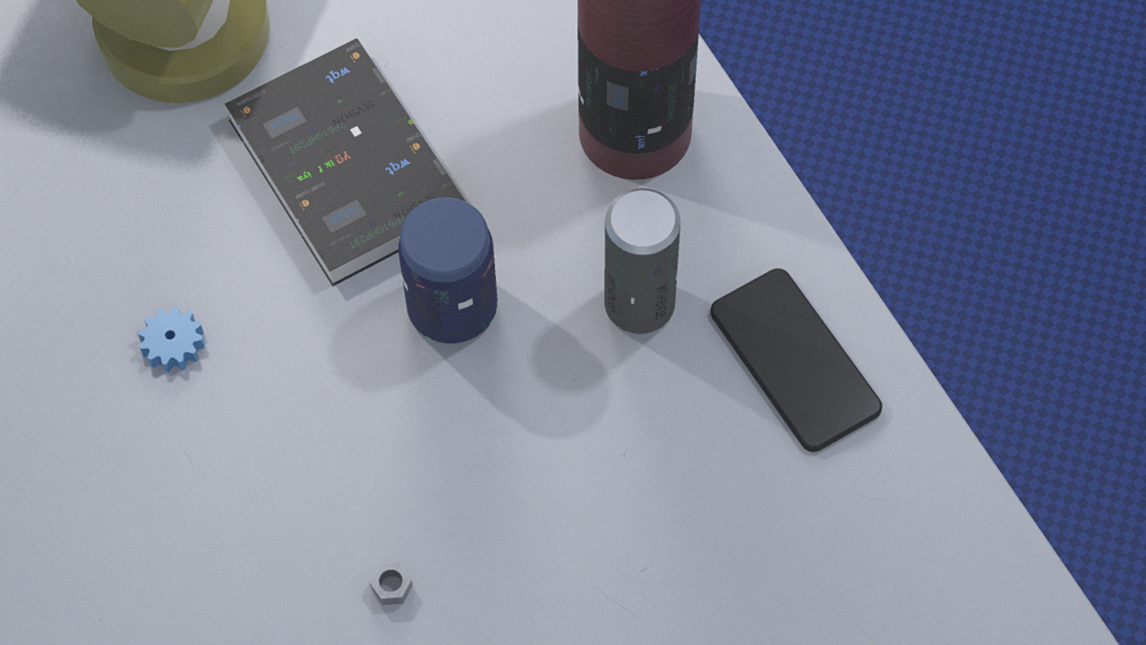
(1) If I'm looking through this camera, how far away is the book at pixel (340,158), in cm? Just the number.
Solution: 186
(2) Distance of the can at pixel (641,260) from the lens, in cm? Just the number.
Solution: 171
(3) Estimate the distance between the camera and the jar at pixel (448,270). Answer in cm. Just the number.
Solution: 172
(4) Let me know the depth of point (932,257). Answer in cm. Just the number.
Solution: 287
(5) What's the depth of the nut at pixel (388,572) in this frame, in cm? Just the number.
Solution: 173
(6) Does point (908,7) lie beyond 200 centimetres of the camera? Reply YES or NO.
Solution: YES
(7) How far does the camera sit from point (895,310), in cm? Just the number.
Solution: 284
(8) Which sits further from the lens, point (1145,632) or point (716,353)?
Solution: point (1145,632)
